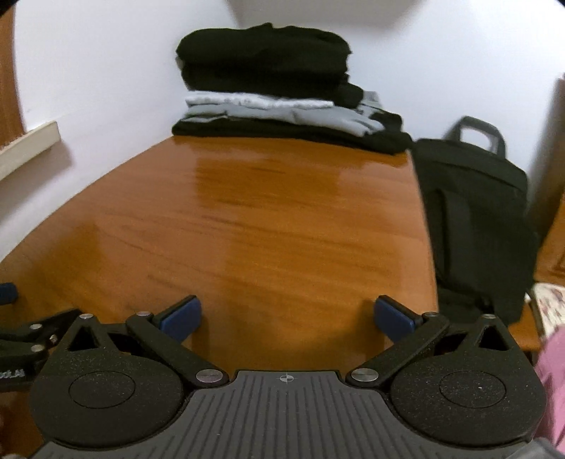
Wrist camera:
Operator: Would you say the spot at pixel (459, 136) is behind the spot at pixel (378, 291), depth-wise, from the camera's view? Yes or no?
Robot: yes
Operator: depth of the spot at pixel (113, 188)
Report lengths in centimetres. Number only.
Robot: 29.5
Operator: Which one is more in the foreground, the spot at pixel (332, 355) or the spot at pixel (294, 289)?
Robot: spot at pixel (332, 355)
Operator: Please tell me the depth of the spot at pixel (76, 297) as seen from the camera. Report lengths in centimetres. Number only.
Robot: 15.3
Operator: How far is the spot at pixel (140, 298) from me, looking through this camera (centimetres)? Number only.
Robot: 15.8
